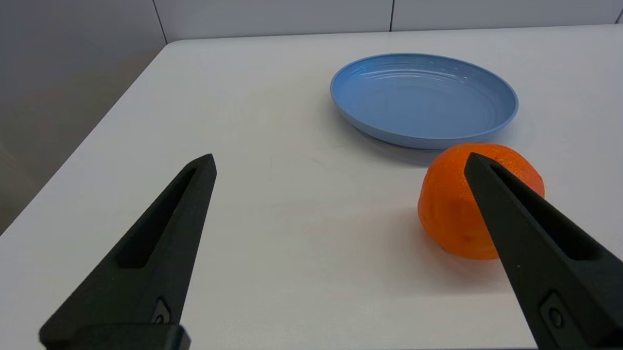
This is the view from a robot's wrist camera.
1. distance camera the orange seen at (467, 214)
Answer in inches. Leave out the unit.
8.0
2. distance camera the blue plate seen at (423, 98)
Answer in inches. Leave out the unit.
15.5
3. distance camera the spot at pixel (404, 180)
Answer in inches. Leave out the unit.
11.7
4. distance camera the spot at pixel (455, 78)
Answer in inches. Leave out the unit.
16.4
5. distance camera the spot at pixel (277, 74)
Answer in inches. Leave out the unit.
18.7
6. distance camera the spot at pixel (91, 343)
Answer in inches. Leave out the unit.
2.3
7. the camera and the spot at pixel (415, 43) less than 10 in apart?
No.
